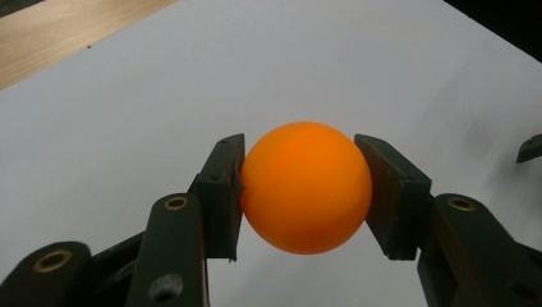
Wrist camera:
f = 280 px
7 centimeters wide hole, the orange ball pass or not
Return a boolean.
True
